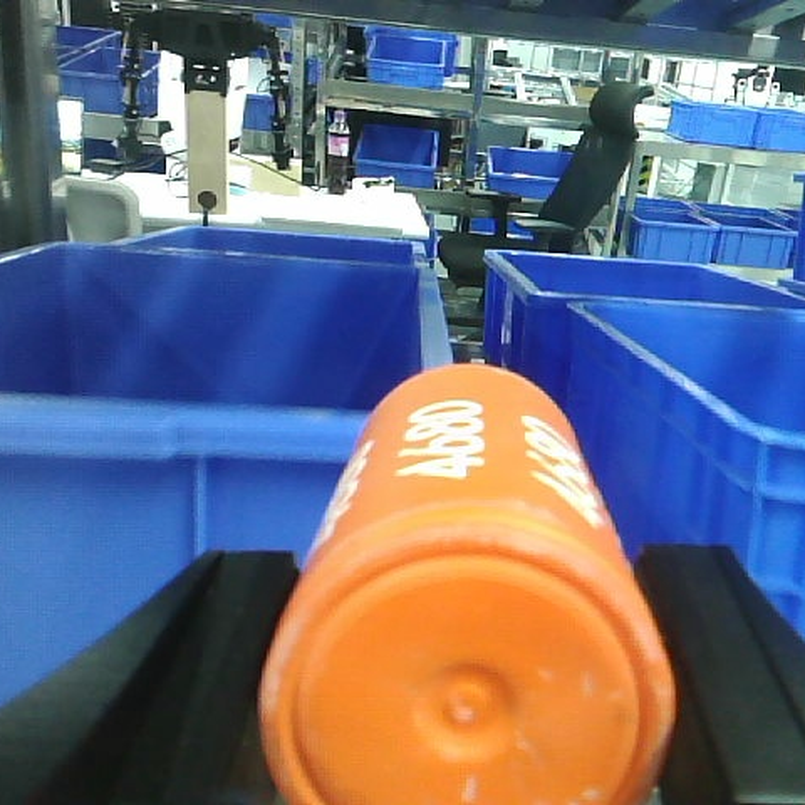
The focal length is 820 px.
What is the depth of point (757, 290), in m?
1.008
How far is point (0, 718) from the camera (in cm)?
7.4
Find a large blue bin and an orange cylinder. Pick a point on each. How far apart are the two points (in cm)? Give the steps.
Large blue bin: at (77, 378), depth ≈ 76.4 cm
Orange cylinder: at (468, 654), depth ≈ 8.4 cm
Offset in the image plane ≈ 34.8 cm
Depth offset = 76.4 − 8.4 = 68.0 cm
Distance = √(offset in the image plane² + depth offset²) = √(34.8² + 68.0²) = 76.4 cm
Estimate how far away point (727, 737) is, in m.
0.075
